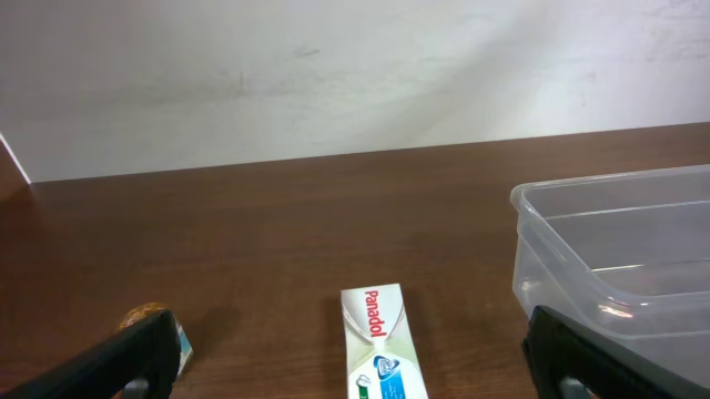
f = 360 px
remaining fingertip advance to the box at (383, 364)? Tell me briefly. Roughly 9.6 centimetres ahead of the tips.
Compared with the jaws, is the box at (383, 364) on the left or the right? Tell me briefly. The box at (383, 364)? right.
